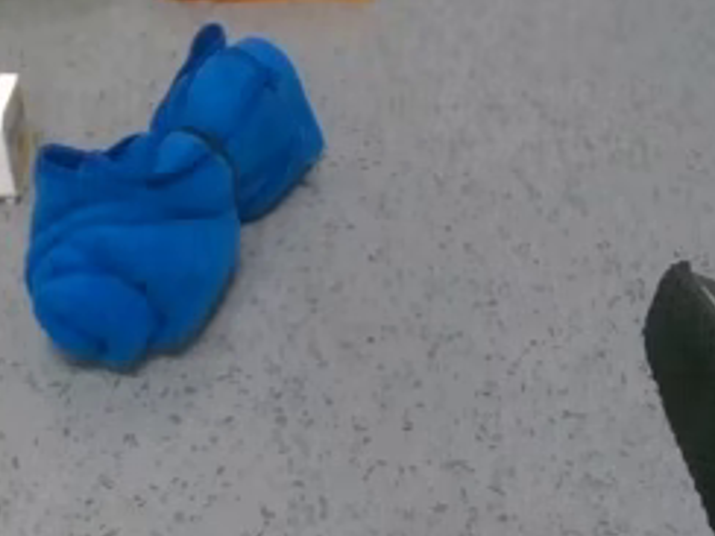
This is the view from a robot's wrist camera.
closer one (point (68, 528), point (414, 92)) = point (68, 528)
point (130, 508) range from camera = 29.0 cm
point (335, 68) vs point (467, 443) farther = point (335, 68)
